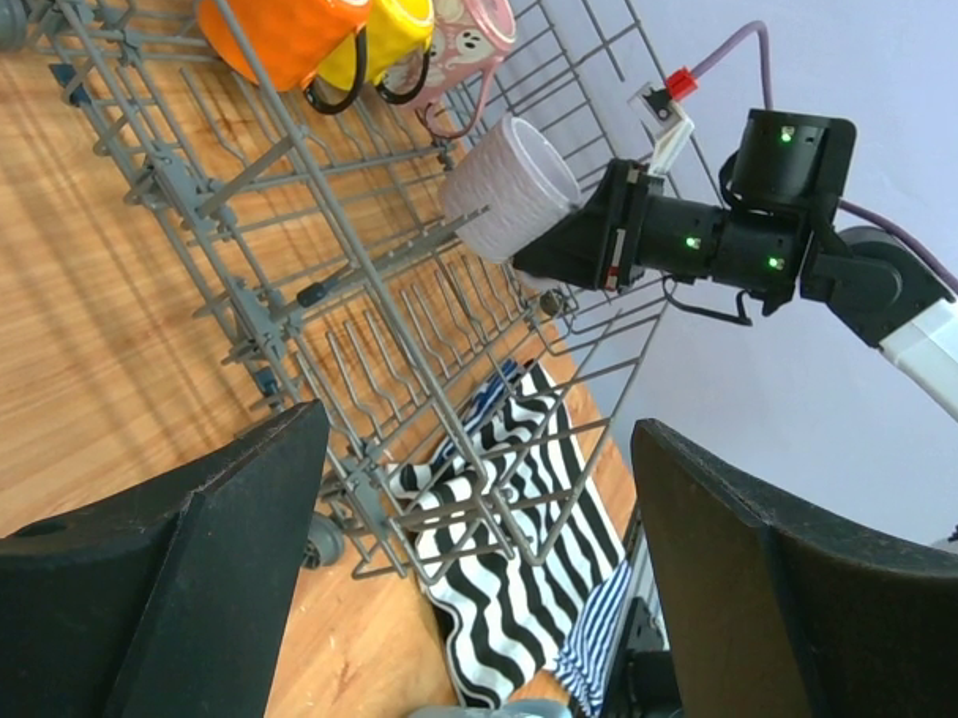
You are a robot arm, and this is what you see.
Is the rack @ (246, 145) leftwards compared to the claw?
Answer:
yes
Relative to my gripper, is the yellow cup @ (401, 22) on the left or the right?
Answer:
left
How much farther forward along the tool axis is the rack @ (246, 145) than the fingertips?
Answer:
approximately 32 centimetres
